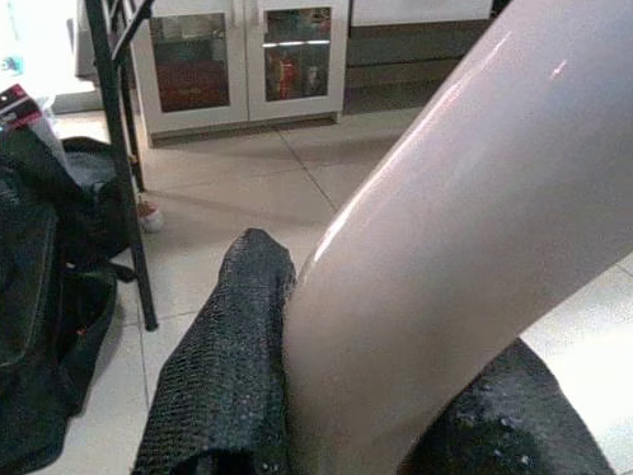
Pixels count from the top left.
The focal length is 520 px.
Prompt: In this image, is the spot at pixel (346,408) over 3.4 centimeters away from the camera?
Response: Yes.

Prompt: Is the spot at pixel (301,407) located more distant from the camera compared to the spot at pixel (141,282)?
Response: No.

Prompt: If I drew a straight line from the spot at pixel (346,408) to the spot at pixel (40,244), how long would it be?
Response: 89.3 centimeters.

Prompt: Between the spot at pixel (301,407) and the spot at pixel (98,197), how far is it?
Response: 107.7 centimeters.

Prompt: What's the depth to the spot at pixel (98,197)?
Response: 104.1 centimeters.

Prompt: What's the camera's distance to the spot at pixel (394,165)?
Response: 5.8 centimeters.

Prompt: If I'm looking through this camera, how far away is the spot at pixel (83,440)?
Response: 78.7 centimeters.

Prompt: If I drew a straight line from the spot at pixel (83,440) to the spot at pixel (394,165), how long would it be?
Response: 87.4 centimeters.

